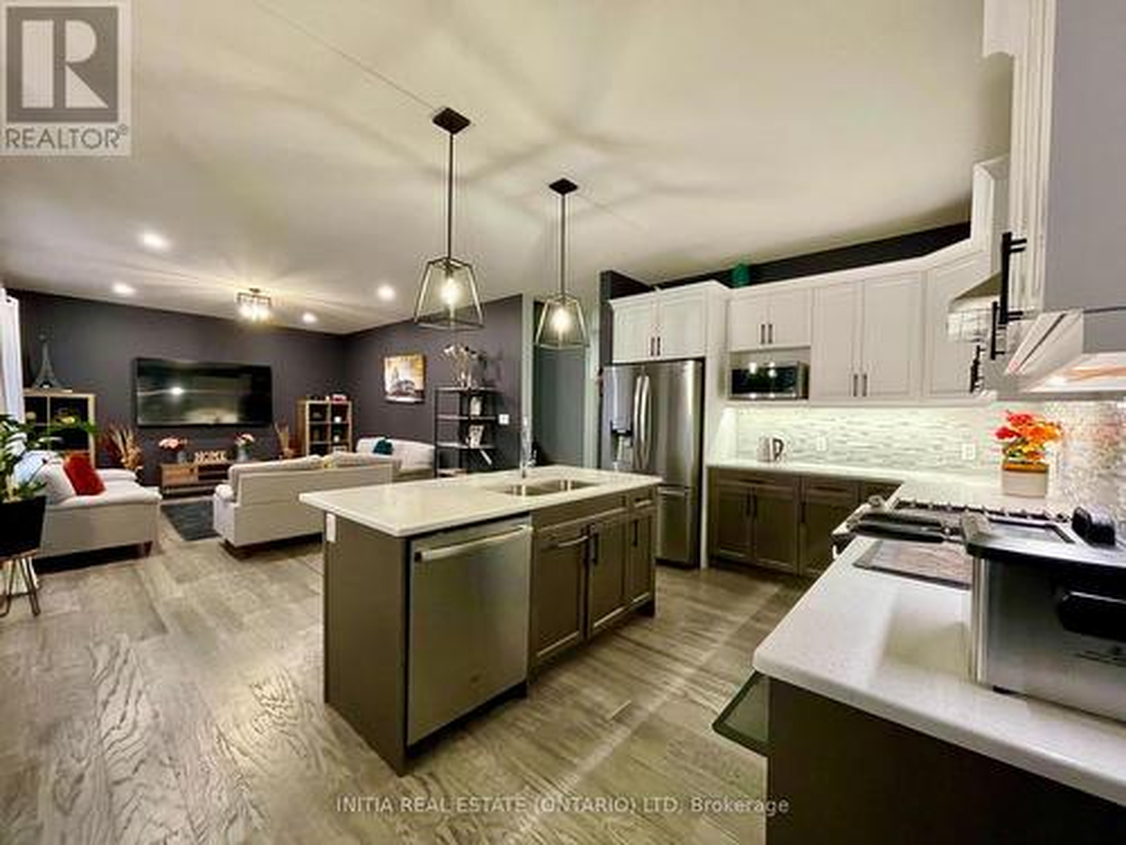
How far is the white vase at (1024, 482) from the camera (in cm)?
235.4
